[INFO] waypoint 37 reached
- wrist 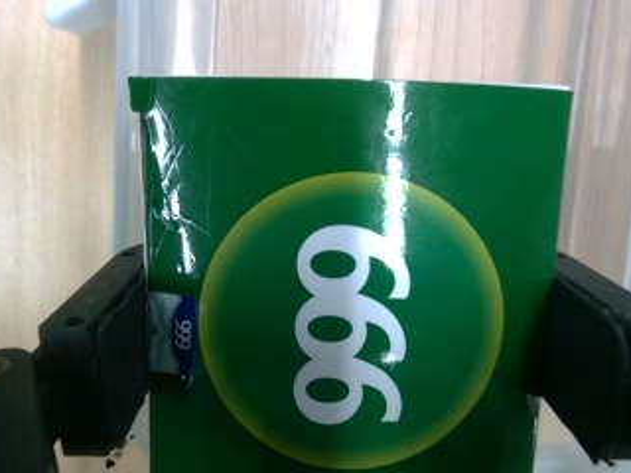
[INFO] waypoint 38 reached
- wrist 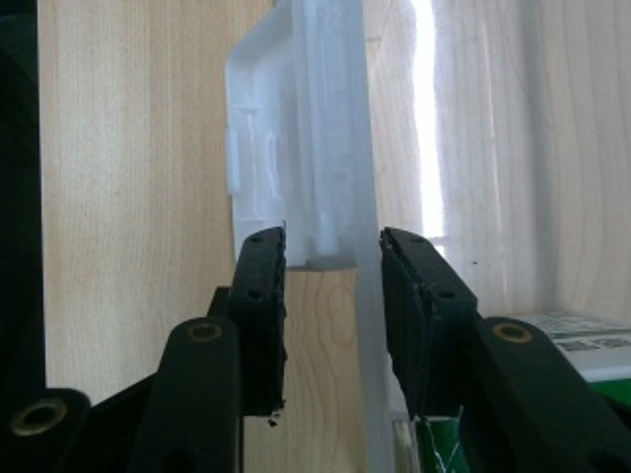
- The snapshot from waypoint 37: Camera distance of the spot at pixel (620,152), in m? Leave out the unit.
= 0.211
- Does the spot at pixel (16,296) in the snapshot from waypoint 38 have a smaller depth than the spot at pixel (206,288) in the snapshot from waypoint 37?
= No.
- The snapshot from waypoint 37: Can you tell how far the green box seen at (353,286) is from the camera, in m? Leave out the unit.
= 0.075
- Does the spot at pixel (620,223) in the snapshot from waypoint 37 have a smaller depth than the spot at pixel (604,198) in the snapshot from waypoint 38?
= No.
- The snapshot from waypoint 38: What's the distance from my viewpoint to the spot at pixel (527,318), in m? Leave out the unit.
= 0.169
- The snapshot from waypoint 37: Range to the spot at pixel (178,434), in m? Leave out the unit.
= 0.081
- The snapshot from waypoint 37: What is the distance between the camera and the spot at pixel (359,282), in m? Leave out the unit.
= 0.075
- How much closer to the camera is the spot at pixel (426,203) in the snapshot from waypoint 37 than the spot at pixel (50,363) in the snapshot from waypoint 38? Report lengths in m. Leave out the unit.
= 0.107
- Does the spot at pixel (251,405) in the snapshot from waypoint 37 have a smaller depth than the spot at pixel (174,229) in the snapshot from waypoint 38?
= Yes.
